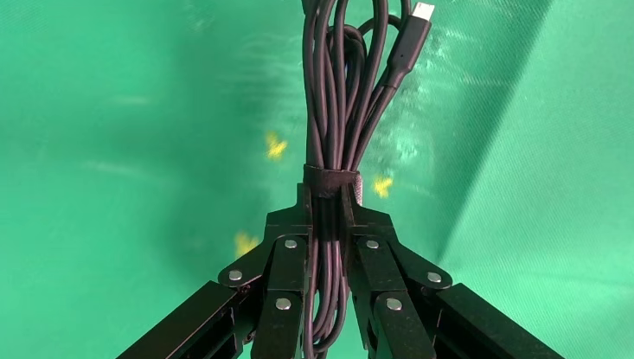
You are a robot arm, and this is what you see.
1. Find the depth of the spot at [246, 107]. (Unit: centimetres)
21.5
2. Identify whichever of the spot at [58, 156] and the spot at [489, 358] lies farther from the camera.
spot at [58, 156]
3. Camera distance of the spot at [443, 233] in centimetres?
22.4
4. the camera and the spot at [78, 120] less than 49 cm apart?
Yep.
